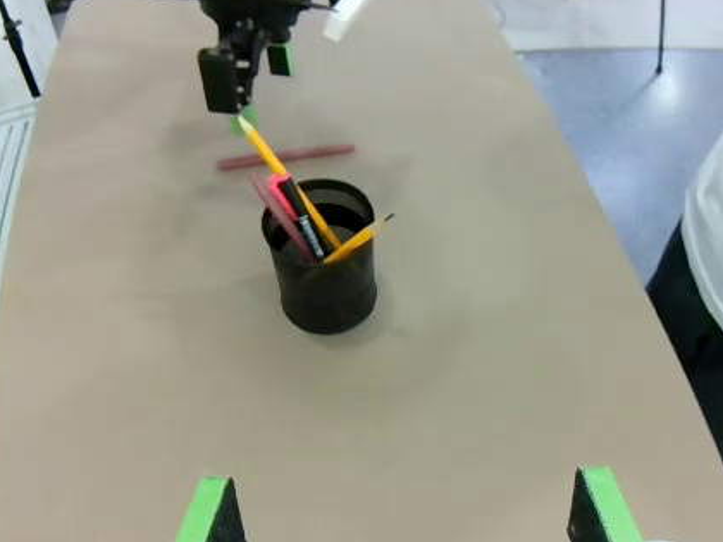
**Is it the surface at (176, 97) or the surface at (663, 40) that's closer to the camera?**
the surface at (176, 97)

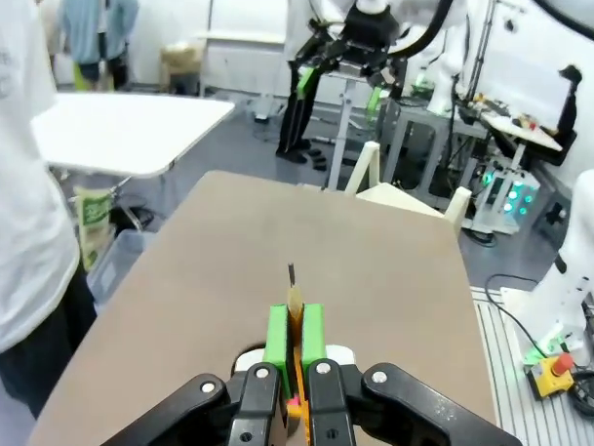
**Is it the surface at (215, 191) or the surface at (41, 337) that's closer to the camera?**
the surface at (41, 337)

